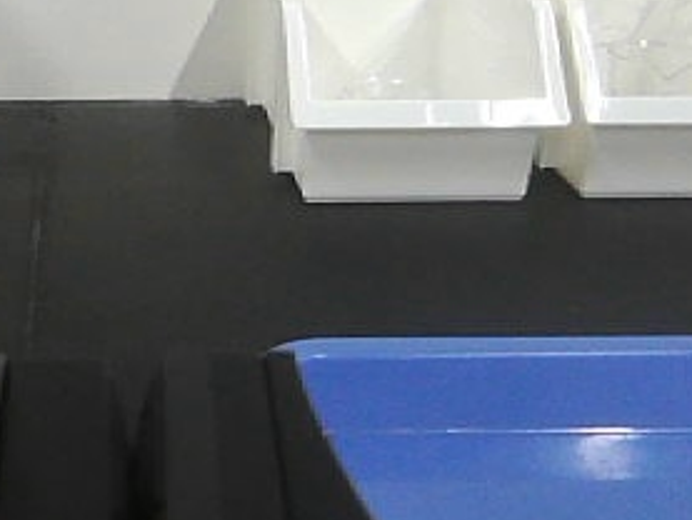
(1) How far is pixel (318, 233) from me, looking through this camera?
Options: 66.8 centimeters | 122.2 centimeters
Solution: 66.8 centimeters
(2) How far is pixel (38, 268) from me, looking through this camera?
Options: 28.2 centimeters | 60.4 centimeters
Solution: 60.4 centimeters
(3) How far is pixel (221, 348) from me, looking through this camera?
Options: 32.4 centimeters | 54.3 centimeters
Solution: 54.3 centimeters
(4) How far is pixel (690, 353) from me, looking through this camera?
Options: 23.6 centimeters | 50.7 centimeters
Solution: 50.7 centimeters
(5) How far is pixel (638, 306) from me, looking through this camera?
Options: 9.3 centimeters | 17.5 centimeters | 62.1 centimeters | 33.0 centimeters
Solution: 62.1 centimeters
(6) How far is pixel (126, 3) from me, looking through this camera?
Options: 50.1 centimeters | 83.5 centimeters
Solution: 83.5 centimeters
